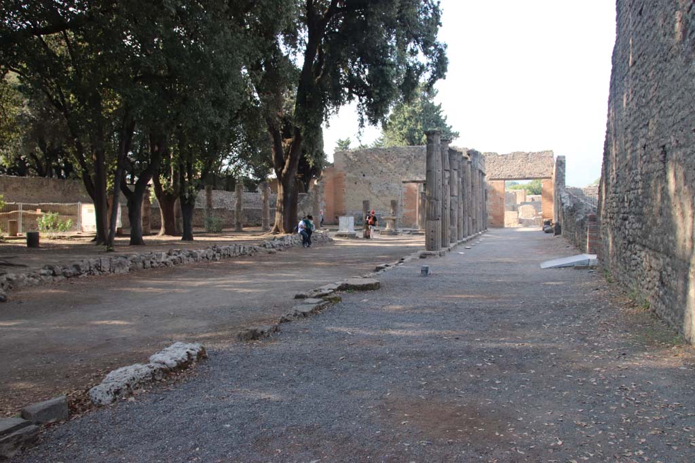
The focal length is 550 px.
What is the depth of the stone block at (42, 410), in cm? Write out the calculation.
Opposite edges: (21, 416), (68, 403)
True size ≈ 34.6 cm
Size in the image = √((68 − 21)² + (416 − 403)²) = 49 px
Distance from the camera = focal length × true size / size in the image = 550 × 34.6 / 49 = 388.4 cm
